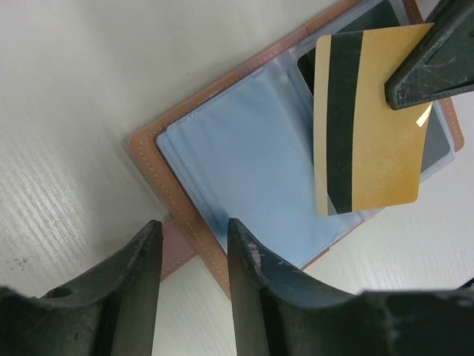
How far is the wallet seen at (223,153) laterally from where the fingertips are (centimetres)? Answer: right 1.3cm
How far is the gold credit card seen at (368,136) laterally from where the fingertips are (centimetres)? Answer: right 8.2cm
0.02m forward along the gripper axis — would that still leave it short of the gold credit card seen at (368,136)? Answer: yes
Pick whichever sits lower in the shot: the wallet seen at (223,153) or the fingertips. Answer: the fingertips
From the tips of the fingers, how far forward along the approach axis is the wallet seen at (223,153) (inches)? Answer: 1.0in
